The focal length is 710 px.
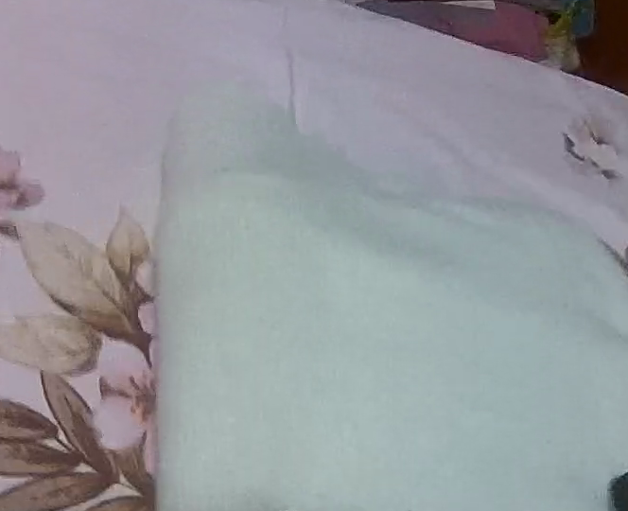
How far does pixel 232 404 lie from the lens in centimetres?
17.3

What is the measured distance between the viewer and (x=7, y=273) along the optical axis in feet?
0.660

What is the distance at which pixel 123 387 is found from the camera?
7.37 inches

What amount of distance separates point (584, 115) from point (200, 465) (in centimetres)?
44.4

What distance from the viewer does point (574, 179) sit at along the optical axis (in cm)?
41.7

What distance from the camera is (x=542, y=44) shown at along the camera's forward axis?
4.324 ft

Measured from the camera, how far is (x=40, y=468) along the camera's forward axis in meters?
0.159

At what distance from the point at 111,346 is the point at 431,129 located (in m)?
0.240

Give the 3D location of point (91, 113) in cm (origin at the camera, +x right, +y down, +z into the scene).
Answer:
(-9.2, -6.1, 27.7)

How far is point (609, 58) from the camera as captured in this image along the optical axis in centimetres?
139.7

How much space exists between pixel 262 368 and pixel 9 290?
0.082 m

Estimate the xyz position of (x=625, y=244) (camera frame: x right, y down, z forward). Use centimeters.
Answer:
(18.1, -1.1, 38.3)

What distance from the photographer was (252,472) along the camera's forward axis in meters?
0.160

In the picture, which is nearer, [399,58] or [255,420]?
[255,420]

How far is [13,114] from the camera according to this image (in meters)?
0.260

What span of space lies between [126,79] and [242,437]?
198 millimetres

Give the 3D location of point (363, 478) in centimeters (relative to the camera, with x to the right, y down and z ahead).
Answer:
(1.2, 5.5, 16.7)

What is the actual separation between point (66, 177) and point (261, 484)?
0.465 feet

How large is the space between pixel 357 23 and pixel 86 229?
29.2 centimetres
